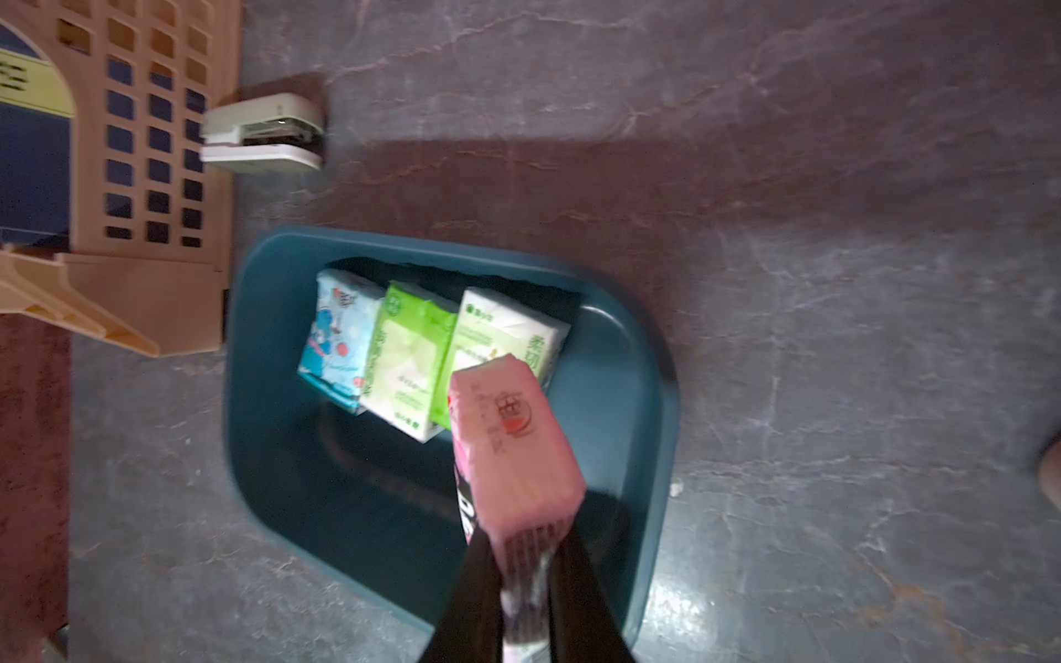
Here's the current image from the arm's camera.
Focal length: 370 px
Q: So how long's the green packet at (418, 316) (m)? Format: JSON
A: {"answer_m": 0.08}
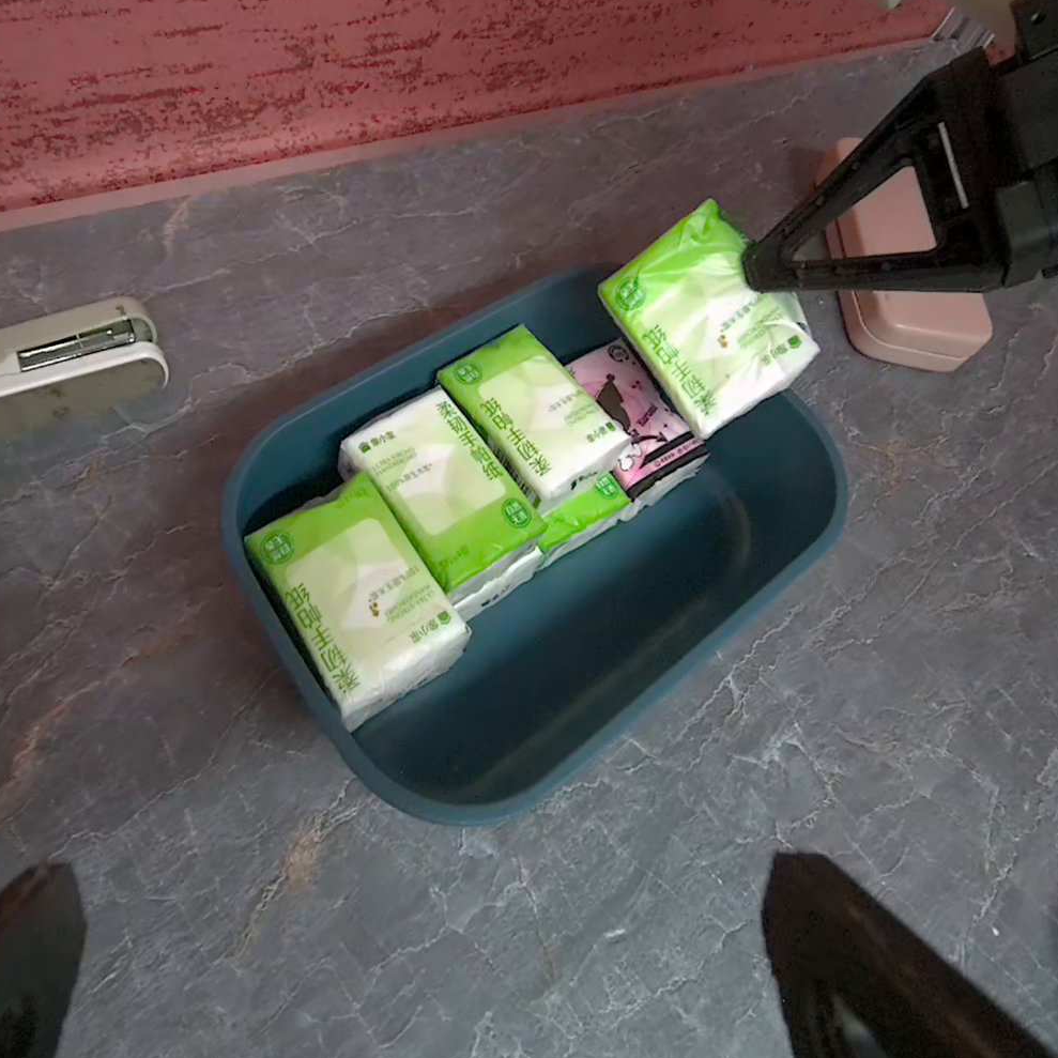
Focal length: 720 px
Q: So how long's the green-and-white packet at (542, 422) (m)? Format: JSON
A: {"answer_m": 0.07}
